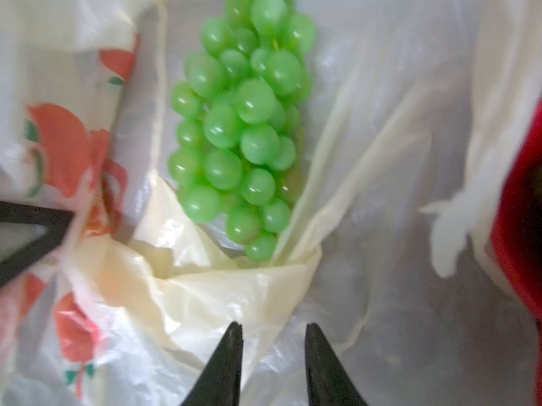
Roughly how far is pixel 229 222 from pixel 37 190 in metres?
0.117

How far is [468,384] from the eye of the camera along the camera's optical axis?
11.7 centimetres

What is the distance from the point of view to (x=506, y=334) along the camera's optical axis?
11.7 centimetres

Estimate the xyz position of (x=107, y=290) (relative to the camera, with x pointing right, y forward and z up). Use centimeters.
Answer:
(-9.6, 13.6, -4.8)

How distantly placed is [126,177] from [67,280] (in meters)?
0.073

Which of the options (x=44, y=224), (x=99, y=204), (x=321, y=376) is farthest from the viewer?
(x=99, y=204)

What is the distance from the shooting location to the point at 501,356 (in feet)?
0.380

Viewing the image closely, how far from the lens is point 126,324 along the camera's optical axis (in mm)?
131

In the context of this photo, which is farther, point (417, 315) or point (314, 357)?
point (417, 315)

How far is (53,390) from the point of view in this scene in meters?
0.164

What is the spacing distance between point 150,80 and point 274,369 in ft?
0.706

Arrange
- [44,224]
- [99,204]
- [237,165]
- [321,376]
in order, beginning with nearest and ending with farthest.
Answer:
[321,376] → [237,165] → [44,224] → [99,204]

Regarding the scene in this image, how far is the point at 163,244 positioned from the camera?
0.154 meters

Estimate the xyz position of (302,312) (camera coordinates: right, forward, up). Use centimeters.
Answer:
(1.9, 14.0, -6.3)

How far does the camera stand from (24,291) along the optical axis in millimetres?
132

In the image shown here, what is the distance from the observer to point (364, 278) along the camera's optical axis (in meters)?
0.134

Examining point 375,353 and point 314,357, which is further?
point 375,353

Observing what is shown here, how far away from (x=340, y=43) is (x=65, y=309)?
0.234 meters

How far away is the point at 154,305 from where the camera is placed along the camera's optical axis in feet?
0.444

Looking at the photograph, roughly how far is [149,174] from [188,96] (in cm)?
7.3

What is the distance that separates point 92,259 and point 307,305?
135mm

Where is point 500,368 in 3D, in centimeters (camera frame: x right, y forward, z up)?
(11.9, 11.5, -8.0)

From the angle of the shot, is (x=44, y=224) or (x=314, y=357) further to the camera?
(x=44, y=224)
